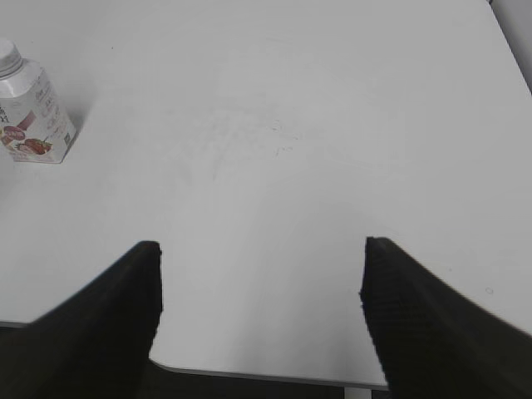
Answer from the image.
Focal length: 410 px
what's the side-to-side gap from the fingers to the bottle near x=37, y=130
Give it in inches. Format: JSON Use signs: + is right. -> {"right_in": -8.6}
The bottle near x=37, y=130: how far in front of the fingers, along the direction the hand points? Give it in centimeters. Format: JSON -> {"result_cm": 30.0}
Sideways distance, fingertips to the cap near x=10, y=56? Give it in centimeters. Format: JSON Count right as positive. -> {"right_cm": -21.8}
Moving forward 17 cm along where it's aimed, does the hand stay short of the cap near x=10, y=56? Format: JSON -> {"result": true}
